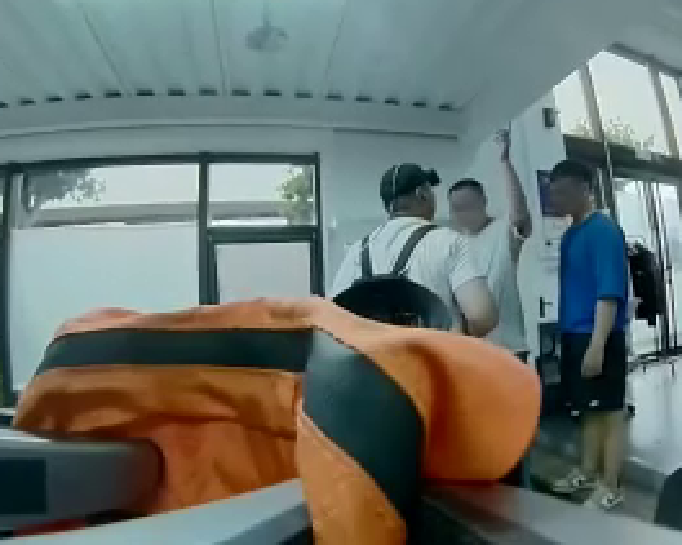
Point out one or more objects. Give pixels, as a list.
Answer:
- bag (207,383)

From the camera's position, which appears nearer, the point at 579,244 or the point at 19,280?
the point at 579,244

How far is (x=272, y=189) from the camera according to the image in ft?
11.309

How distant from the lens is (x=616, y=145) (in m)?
4.230

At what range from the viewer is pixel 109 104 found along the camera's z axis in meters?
2.894

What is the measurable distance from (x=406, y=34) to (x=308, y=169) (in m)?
1.502

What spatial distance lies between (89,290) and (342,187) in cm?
239.4

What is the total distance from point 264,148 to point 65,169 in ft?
6.100

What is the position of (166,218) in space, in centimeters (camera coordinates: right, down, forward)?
(-153.3, -47.8, 330.5)

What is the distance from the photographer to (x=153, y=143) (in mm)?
3186

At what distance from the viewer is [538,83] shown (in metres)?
2.417

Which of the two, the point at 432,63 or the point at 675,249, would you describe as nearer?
the point at 432,63

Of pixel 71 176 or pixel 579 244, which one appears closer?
pixel 579 244

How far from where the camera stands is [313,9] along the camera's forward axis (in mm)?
2115

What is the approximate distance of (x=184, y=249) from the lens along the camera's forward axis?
330.7cm

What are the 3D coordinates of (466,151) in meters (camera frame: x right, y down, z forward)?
(1.178, -1.168, 3.515)

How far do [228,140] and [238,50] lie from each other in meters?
0.942

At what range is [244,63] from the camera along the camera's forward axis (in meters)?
2.631
